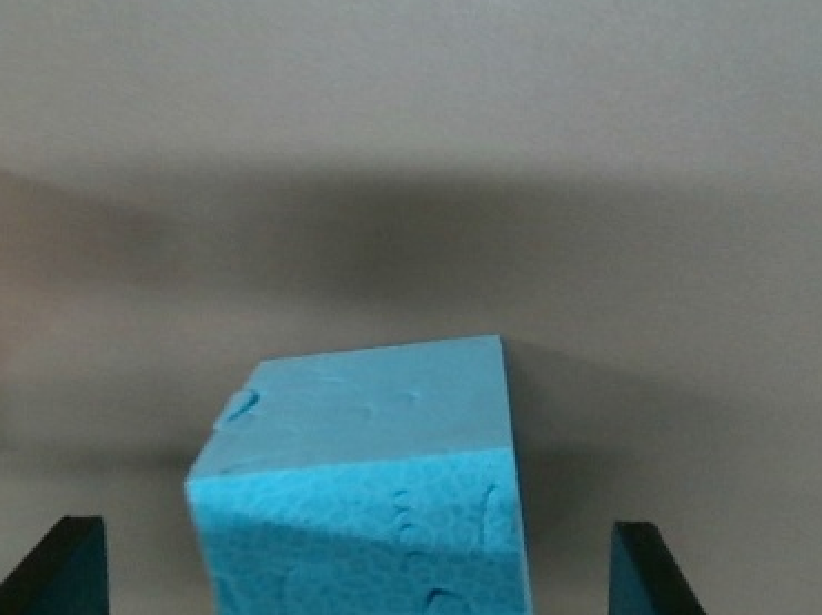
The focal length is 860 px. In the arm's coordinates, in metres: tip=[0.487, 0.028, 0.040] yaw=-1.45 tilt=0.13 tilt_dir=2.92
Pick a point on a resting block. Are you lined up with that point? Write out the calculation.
Resting block: at (352, 485)
Where the gripper would land: (361, 541)
Gap right in the image ≈ 0.000 m
Gap up in the image ≈ 0.020 m
Image right, in the arm's axes = (cos(yaw), sin(yaw)) = (cos(-1.45), sin(-1.45)) = (0.121, -0.993)
Image up, in the arm's axes = (-sin(yaw), cos(yaw)) = (0.993, 0.121)
Move = gap right × image right + gap up × image up = 0.000 × (0.121, -0.993) + 0.020 × (0.993, 0.121) = (0.020, 0.002) m
Target = tip + move = (0.487, 0.028) + (0.020, 0.002) = (0.507, 0.030) m
Distance to move = √(0.020² + 0.002²) = 0.02010 m
Lined up (within 0.02 m)? 0.02010 ≥ 0.02, so no
